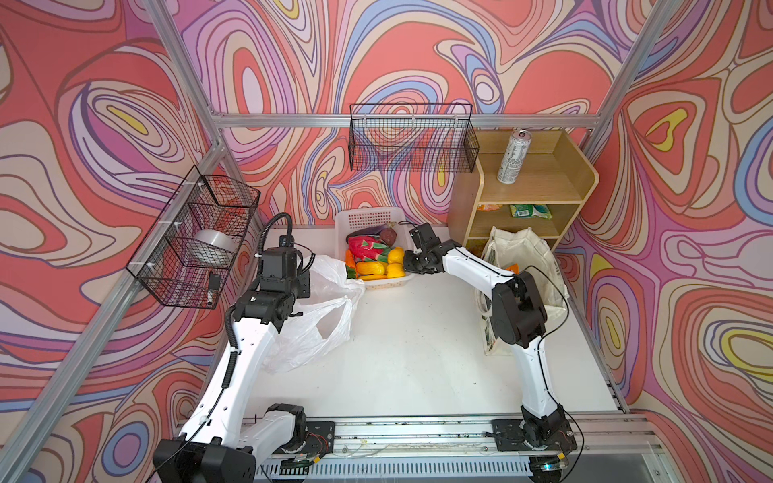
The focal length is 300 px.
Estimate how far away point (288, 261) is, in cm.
58.0
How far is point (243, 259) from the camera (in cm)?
112.9
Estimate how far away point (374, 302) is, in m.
1.006
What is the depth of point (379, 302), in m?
1.008
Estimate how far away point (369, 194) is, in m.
1.173
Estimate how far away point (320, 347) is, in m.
0.720
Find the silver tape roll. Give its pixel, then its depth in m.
(218, 238), 0.749 m
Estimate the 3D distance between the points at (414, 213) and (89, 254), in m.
0.980
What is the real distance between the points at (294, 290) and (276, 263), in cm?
8.6
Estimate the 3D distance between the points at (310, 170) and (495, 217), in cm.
68.9
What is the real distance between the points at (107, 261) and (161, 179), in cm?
24.3
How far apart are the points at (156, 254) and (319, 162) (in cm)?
58.7
